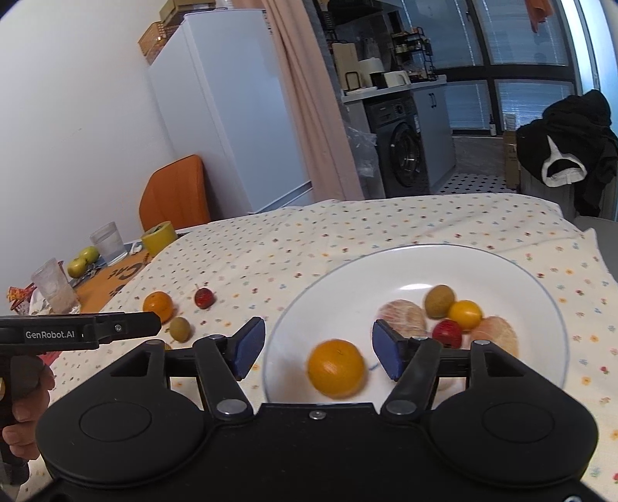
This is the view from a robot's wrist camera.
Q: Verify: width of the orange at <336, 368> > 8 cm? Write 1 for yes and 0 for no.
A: 0
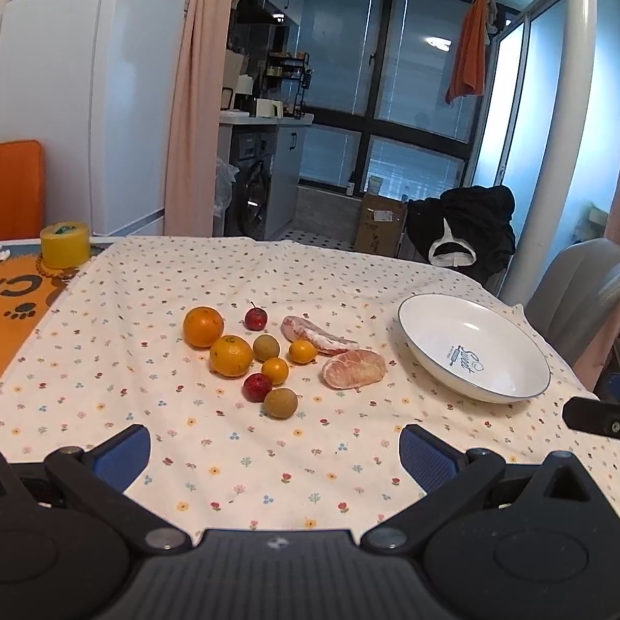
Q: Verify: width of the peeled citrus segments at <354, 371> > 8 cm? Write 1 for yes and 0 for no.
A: 0
